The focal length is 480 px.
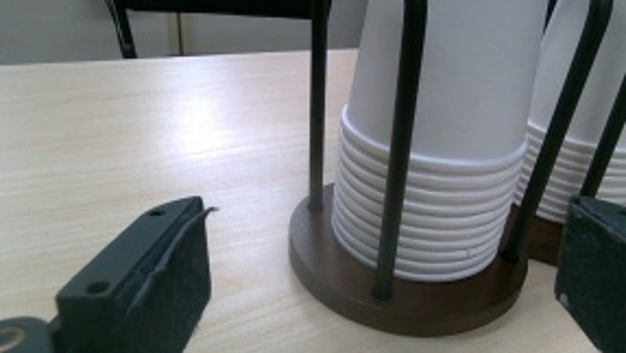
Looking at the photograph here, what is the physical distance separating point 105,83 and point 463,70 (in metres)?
0.341

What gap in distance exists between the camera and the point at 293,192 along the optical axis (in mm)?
265

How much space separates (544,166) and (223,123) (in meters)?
0.231

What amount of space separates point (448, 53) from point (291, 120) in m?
0.220

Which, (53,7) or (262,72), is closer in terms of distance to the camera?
(262,72)

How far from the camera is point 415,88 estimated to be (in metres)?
0.140

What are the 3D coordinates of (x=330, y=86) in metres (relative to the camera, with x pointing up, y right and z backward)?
(0.084, 0.017, -0.446)

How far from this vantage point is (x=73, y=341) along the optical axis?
6.5cm

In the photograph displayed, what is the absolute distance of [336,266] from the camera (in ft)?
0.626

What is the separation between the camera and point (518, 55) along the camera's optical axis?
6.02 inches

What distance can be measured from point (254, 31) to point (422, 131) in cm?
154.0

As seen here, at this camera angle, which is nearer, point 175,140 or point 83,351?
point 83,351

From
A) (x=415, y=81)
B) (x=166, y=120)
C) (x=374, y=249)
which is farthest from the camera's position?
(x=166, y=120)

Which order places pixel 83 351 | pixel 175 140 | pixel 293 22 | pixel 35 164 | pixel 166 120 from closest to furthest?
pixel 83 351 < pixel 35 164 < pixel 175 140 < pixel 166 120 < pixel 293 22

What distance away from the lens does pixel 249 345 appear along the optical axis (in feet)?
0.552

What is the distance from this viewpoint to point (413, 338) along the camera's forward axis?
174mm

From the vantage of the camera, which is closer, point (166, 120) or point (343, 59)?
point (166, 120)

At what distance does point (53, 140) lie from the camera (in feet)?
1.004

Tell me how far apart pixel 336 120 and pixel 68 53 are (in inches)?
50.27

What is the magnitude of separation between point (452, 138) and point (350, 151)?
4.1cm

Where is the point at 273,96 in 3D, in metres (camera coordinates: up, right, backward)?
(0.067, -0.033, -0.405)

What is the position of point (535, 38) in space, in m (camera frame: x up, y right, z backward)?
(0.046, 0.075, -0.156)

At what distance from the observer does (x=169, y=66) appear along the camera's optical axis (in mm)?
464
